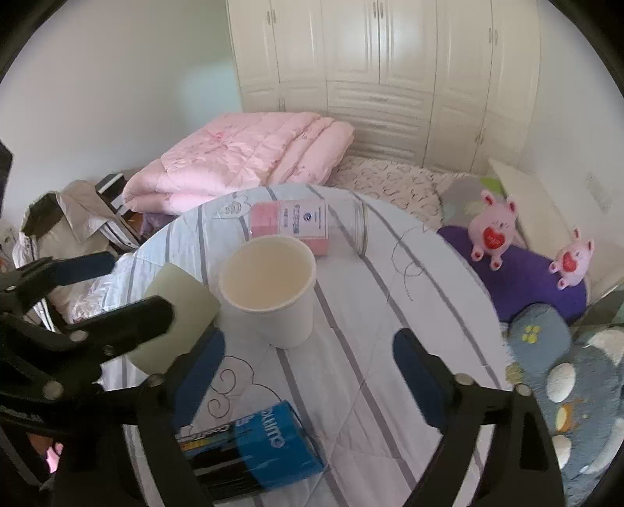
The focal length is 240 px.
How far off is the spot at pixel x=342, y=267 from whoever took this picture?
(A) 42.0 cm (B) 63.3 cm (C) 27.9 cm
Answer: C
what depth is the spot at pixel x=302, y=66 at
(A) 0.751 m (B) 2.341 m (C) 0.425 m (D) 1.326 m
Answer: D
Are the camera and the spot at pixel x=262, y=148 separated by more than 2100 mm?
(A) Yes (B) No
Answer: B
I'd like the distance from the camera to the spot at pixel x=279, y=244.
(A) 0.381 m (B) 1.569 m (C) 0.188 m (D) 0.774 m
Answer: C
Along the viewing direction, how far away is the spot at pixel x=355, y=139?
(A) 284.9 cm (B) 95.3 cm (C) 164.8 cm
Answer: C
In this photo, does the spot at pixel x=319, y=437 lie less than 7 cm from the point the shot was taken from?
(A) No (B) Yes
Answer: A
